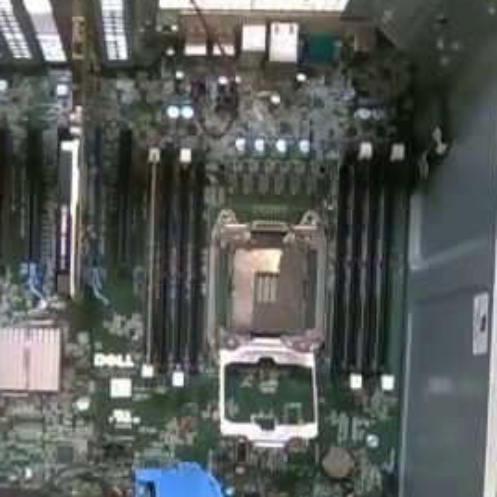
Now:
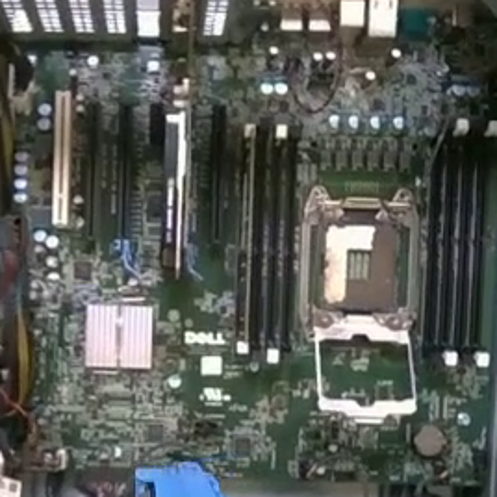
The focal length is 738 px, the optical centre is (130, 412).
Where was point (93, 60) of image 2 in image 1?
[2, 84]
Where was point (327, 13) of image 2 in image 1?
[231, 38]
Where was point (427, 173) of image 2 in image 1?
[334, 196]
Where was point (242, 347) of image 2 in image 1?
[147, 371]
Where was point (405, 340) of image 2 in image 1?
[310, 363]
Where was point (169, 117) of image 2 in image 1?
[64, 145]
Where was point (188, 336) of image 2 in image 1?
[97, 358]
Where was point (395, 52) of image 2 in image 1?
[300, 76]
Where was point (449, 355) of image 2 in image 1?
[354, 378]
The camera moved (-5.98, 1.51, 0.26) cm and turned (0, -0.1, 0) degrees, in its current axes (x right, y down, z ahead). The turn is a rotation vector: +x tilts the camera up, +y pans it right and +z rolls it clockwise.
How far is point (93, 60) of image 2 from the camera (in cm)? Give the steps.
Same point in image 1: (2, 84)
Lens distortion: small
Corrected for the turn = (2, 84) rotated by (0, 0.1, 0) degrees = (3, 84)
Disparity in x = 3 - 93 = -90 px
Pixels from centre = 3 - 130 = -127 px
Depth = (focal length · move right - pixels from centre · move ahead) / disparity = (738 · (-5.98) - (-127) · 0.26) / (-90) = (-4413.24 - (-33.02)) / (-90) = -4380.22 / (-90) = 48.7 cm
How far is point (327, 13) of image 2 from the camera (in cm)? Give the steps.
Same point in image 1: (231, 38)
Lens distortion: too large to triangulate
Depth ≈ 46.3 cm
